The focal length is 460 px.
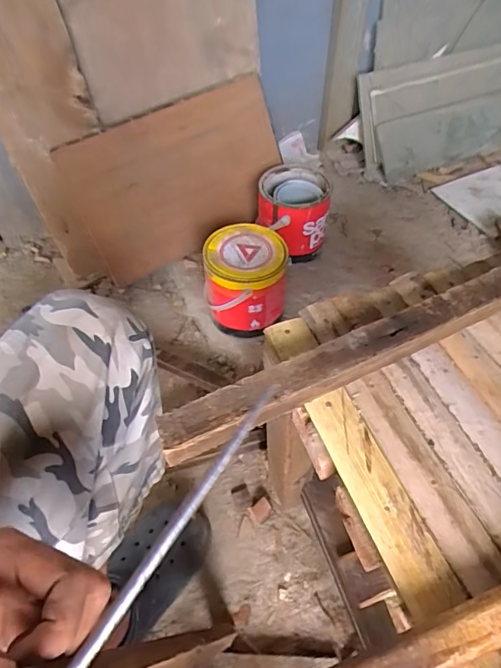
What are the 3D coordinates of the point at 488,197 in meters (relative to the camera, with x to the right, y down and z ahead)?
(0.612, -0.350, 1.195)

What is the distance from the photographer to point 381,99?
1213 millimetres

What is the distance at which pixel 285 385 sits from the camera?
0.35 meters

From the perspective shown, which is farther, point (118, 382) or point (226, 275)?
point (226, 275)

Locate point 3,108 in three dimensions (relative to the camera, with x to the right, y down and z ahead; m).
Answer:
(-0.398, -0.362, 0.748)

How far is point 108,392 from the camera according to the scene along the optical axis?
1.232ft

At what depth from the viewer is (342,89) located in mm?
1251

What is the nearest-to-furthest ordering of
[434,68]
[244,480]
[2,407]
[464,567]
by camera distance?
[464,567]
[2,407]
[244,480]
[434,68]

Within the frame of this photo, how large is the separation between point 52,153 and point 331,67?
0.82 m

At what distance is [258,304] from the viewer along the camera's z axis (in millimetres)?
833

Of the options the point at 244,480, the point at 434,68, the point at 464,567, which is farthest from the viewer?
the point at 434,68

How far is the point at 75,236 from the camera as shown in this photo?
37.39 inches

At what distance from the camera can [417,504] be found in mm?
324

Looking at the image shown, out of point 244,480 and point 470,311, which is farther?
point 244,480

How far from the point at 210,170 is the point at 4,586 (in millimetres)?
946

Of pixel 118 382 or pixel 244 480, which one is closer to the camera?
pixel 118 382

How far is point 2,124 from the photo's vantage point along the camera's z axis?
768mm

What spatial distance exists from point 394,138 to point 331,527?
1.03m

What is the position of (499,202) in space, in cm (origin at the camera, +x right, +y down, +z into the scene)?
(63.7, -33.8, 119.2)

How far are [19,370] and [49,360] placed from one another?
0.02 meters

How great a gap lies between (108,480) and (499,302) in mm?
388

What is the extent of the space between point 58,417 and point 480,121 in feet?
4.51

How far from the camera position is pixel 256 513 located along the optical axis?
73.1cm
